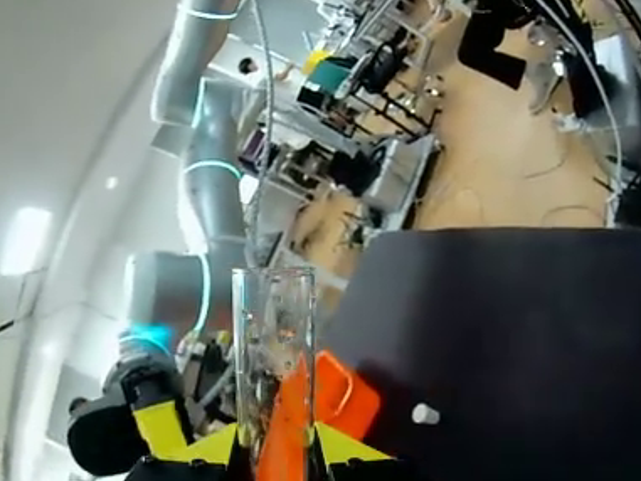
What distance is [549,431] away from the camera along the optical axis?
232 millimetres

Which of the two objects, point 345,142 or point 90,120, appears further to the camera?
point 90,120

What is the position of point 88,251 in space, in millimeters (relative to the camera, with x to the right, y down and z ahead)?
(-3001, 53, 3963)

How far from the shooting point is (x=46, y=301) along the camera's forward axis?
9.931 feet

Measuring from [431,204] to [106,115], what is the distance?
3192 mm

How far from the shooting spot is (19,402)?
270.6cm

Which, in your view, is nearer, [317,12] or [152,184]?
[152,184]

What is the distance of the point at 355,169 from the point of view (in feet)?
7.43

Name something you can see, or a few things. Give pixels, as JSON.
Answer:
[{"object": "clear test tube", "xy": [273, 379]}]

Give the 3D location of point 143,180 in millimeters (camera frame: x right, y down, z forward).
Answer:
(-2543, -951, 4755)

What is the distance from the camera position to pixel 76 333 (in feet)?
14.16

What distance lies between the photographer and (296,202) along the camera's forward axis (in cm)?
543.4

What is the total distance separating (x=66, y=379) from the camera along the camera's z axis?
422.0 centimetres

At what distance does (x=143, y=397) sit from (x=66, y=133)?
10.487 feet

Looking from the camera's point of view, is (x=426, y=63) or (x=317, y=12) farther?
(x=317, y=12)

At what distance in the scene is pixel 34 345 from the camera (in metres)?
2.92

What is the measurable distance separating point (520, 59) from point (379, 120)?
2.49 meters

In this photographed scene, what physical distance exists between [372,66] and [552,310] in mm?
2668
